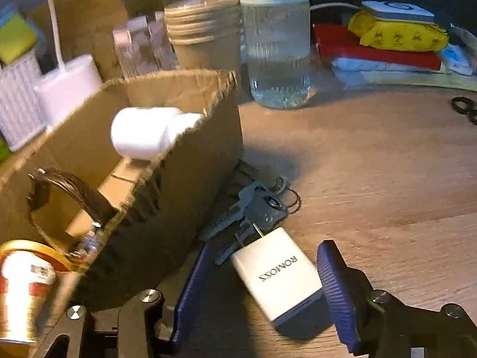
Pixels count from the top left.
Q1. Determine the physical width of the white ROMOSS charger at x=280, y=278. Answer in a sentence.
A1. The true width of the white ROMOSS charger at x=280, y=278 is 1.3 in.

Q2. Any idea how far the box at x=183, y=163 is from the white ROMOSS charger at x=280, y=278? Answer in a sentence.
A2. The distance separating the box at x=183, y=163 and the white ROMOSS charger at x=280, y=278 is roughly 2.8 in.

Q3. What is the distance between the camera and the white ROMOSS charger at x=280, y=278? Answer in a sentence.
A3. The white ROMOSS charger at x=280, y=278 sits 4.5 in from the camera.

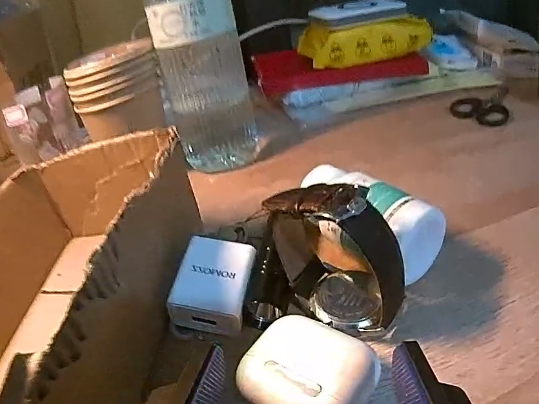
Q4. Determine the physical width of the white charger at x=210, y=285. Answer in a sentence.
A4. The true width of the white charger at x=210, y=285 is 1.4 in.

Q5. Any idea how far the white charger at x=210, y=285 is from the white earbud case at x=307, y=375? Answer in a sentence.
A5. The distance separating the white charger at x=210, y=285 and the white earbud case at x=307, y=375 is roughly 2.6 in.

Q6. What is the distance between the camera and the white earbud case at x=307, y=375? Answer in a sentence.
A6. The white earbud case at x=307, y=375 sits 5.6 in from the camera.

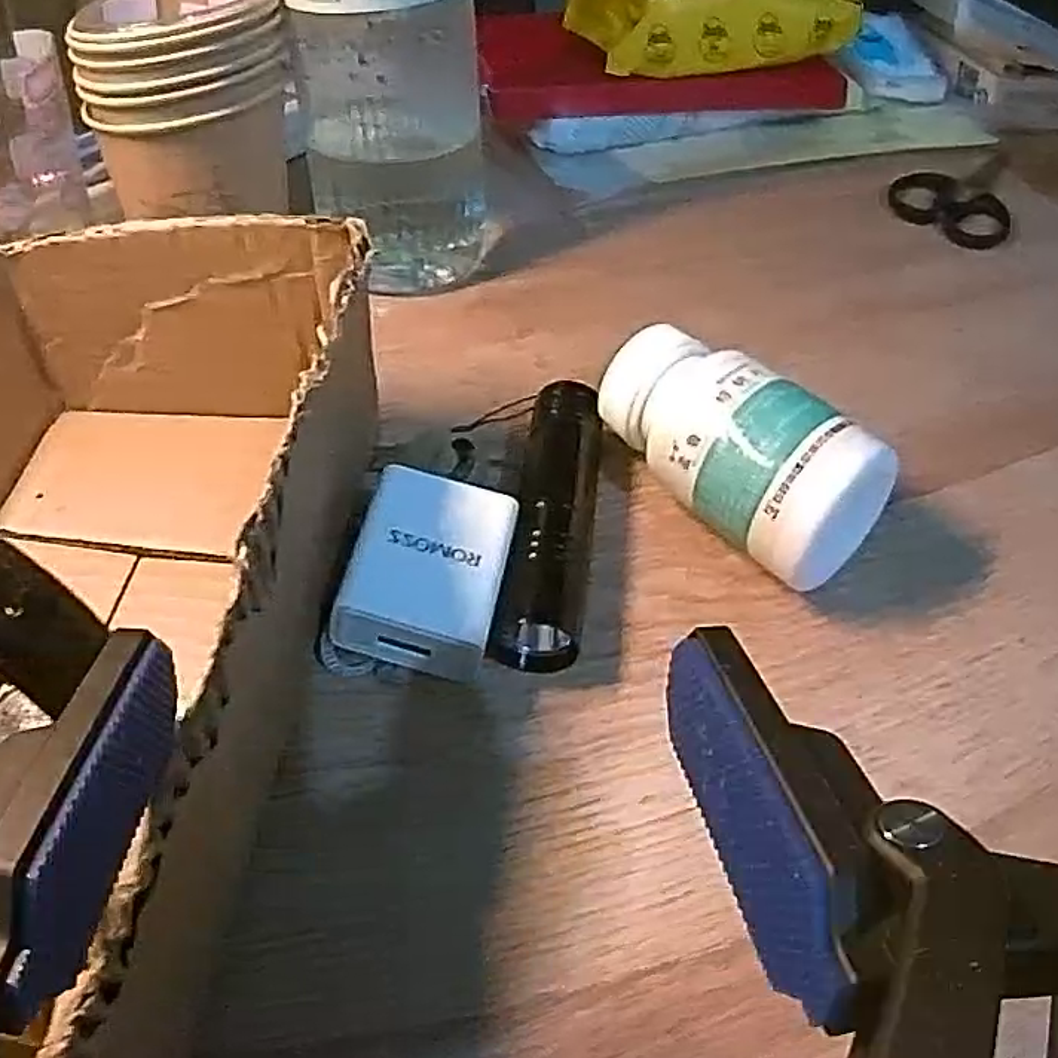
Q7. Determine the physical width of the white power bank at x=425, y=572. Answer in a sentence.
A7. The true width of the white power bank at x=425, y=572 is 1.4 in.

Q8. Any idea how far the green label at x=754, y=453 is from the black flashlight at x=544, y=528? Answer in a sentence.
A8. The distance separating the green label at x=754, y=453 and the black flashlight at x=544, y=528 is roughly 2.1 in.

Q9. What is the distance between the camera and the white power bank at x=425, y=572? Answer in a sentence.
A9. The white power bank at x=425, y=572 sits 8.0 in from the camera.

